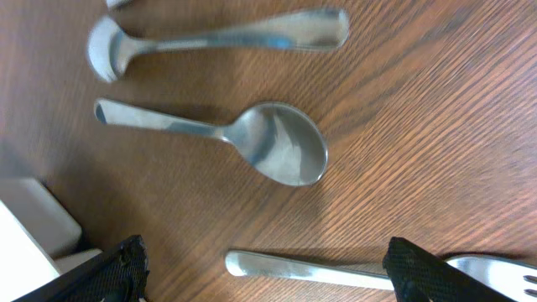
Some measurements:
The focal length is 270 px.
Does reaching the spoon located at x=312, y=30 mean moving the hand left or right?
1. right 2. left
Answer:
1
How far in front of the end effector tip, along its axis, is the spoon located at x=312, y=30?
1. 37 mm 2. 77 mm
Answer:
2
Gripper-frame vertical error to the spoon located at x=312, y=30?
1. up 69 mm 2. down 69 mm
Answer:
1
